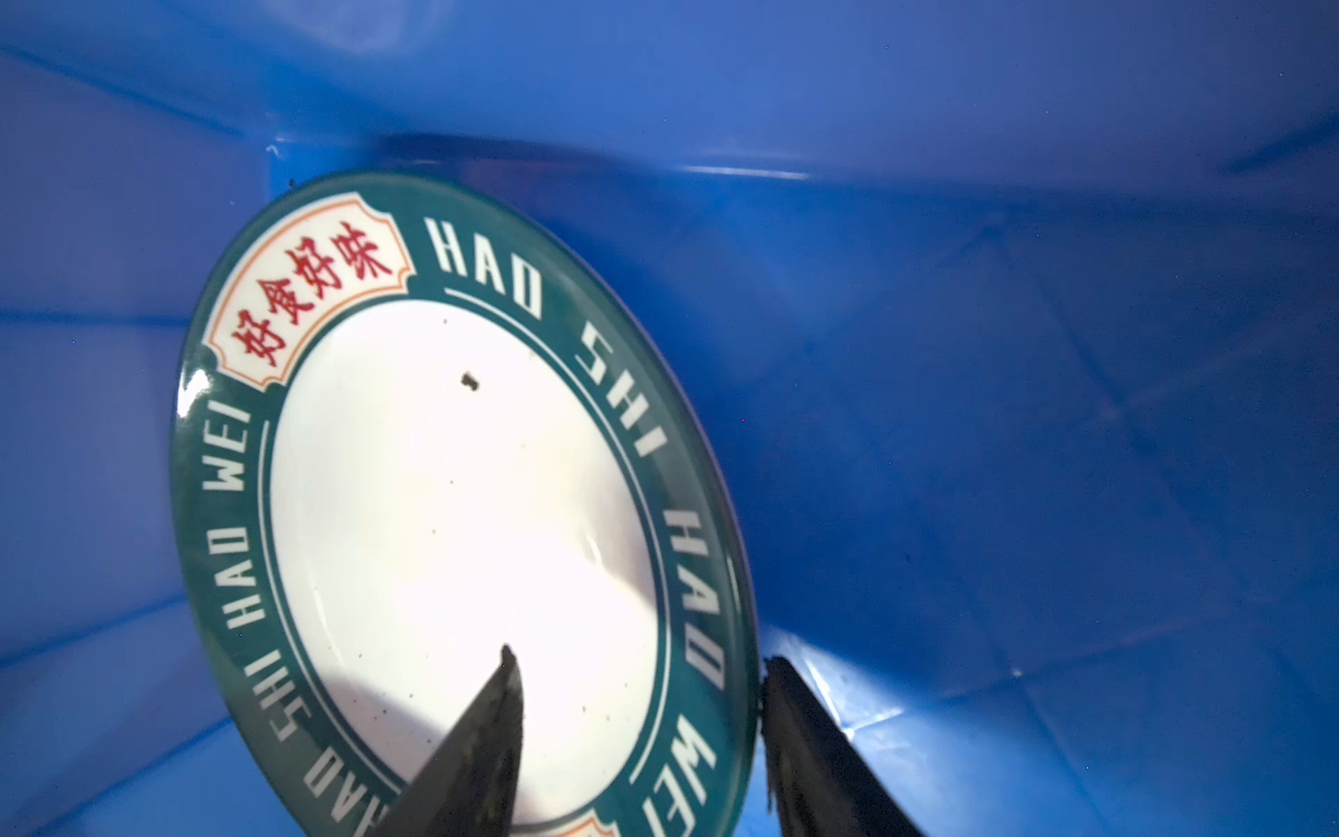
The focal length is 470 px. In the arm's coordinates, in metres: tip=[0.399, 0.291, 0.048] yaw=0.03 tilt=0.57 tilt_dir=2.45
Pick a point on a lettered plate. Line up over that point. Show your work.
Lettered plate: pixel (448, 486)
Where the gripper would land: (660, 651)
Error right in the image ~ -0.064 m
Error up in the image ~ 0.028 m
Image right, in the arm's axes = (cos(yaw), sin(yaw)) = (cos(0.03), sin(0.03)) = (1.000, 0.030)
Image up, in the arm's axes = (-sin(yaw), cos(yaw)) = (-0.030, 1.000)
Move = error right * image right + error up * image up = -0.064 * (1.000, 0.030) + 0.028 * (-0.030, 1.000) = (-0.065, 0.026) m
Goal = tip + move = (0.399, 0.291) + (-0.065, 0.026) = (0.334, 0.317) m
Distance to move = sqrt((-0.065)**2 + 0.026**2) = 0.070 m
Lined up already (within 0.02 m)? 0.070 >= 0.02, so no
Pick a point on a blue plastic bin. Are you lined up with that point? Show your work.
Blue plastic bin: pixel (959, 236)
Where the gripper would land: (660, 651)
Error right in the image ~ 0.053 m
Error up in the image ~ 0.081 m
Image right, in the arm's axes = (cos(yaw), sin(yaw)) = (cos(0.03), sin(0.03)) = (1.000, 0.030)
Image up, in the arm's axes = (-sin(yaw), cos(yaw)) = (-0.030, 1.000)
Move = error right * image right + error up * image up = 0.053 * (1.000, 0.030) + 0.081 * (-0.030, 1.000) = (0.051, 0.083) m
Goal = tip + move = (0.399, 0.291) + (0.051, 0.083) = (0.450, 0.374) m
Distance to move = sqrt(0.051**2 + 0.083**2) = 0.097 m
Lined up (within 0.02 m)? 0.097 >= 0.02, so no
